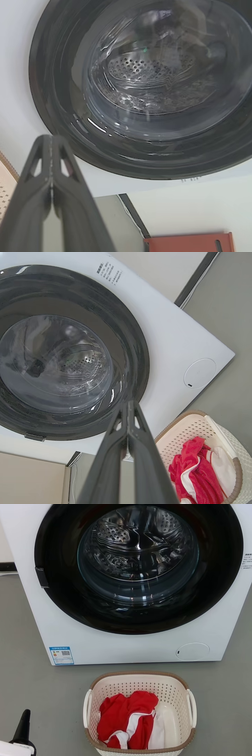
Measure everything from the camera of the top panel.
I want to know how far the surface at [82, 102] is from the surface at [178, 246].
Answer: ~143.8 centimeters
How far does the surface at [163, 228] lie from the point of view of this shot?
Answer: Approximately 169.4 centimeters.
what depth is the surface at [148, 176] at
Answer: About 62.6 centimeters.
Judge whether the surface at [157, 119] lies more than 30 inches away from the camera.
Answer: No
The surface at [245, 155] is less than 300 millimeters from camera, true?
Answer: No
